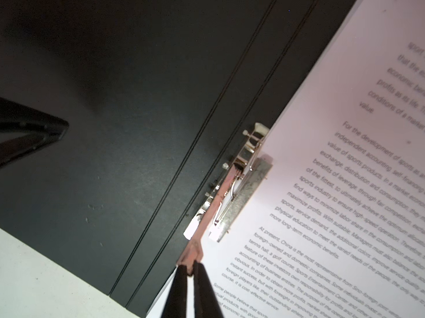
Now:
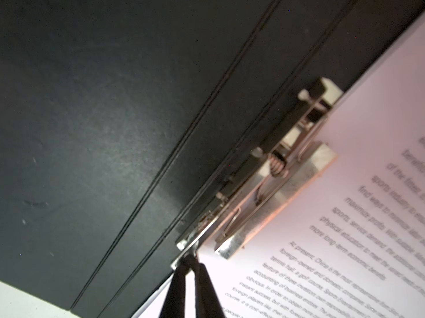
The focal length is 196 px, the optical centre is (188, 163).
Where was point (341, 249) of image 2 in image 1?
[296, 232]
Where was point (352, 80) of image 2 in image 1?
[272, 122]
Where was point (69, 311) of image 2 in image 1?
[109, 297]
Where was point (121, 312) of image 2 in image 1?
[146, 296]
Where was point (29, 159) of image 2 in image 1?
[96, 178]
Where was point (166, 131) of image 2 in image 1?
[174, 157]
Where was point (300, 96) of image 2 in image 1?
[244, 133]
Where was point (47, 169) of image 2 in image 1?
[105, 183]
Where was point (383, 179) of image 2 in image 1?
[306, 178]
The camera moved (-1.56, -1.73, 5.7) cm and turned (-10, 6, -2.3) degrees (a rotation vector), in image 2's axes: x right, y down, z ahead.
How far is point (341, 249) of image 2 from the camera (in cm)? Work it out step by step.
Match in image 1: (296, 232)
Lens distortion: small, but non-square pixels can throw off triangulation
Depth: about 10.0 cm
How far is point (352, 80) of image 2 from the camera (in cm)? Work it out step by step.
Match in image 1: (272, 122)
Lens distortion: small, but non-square pixels can throw off triangulation
Depth: about 6.9 cm
